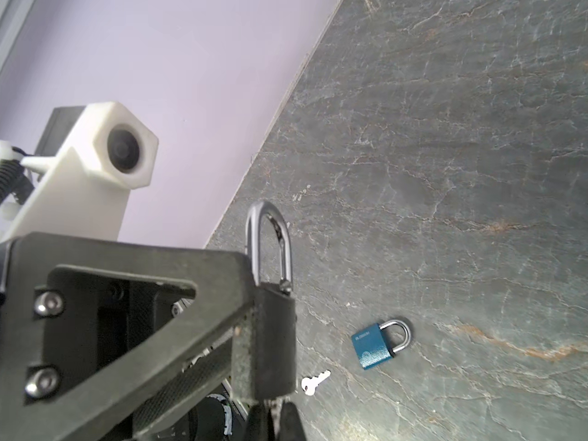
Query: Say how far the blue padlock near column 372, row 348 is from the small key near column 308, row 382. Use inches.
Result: 4 in
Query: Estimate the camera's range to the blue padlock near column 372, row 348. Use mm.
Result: 337 mm
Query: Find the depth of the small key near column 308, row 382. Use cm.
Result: 39 cm
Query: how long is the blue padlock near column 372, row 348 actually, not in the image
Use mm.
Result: 62 mm
